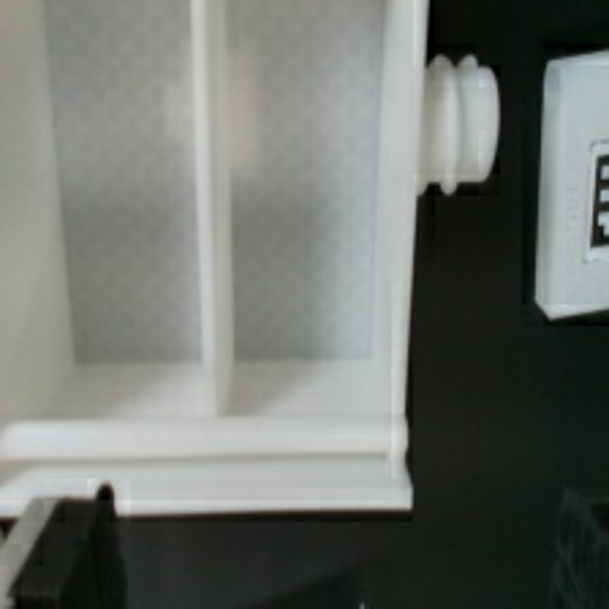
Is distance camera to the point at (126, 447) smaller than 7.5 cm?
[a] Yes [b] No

[b] No

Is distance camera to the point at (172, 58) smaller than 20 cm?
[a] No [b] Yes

[b] Yes

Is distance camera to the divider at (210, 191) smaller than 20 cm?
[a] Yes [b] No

[a] Yes

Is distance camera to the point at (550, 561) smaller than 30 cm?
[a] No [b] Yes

[b] Yes

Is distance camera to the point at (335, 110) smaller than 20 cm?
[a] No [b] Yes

[b] Yes

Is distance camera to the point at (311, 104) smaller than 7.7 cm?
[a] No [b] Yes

[a] No

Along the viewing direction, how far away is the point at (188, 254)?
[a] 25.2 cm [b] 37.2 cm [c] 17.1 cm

[c] 17.1 cm

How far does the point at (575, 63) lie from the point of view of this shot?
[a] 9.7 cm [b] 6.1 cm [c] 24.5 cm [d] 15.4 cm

[d] 15.4 cm

